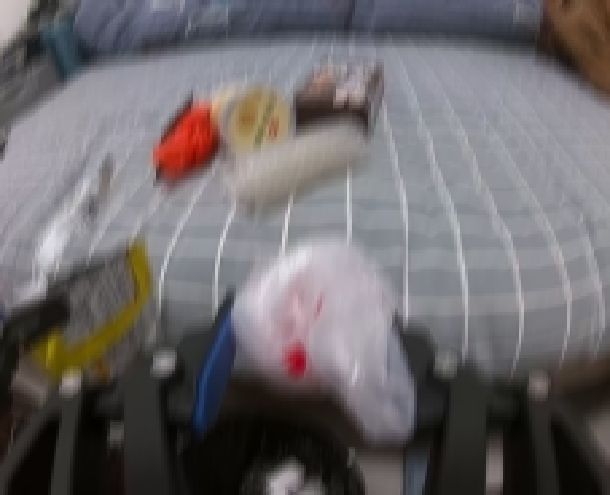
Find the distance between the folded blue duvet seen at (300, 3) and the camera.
68.9 centimeters

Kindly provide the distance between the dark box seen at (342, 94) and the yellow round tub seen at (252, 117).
10.8 centimeters

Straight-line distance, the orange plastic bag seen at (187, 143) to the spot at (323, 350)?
29.7 centimeters

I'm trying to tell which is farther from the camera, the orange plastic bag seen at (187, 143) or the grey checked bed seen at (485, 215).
the orange plastic bag

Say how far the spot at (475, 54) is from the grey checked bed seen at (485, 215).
65.8 centimeters

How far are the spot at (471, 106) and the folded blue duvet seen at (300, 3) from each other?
58.1 centimeters

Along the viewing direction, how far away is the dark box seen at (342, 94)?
33.8 centimeters

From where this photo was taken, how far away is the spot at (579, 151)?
31.3 centimeters

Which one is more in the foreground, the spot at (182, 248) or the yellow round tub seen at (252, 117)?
the spot at (182, 248)

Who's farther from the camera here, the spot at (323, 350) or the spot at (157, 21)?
the spot at (157, 21)

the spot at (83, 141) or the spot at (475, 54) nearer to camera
the spot at (83, 141)

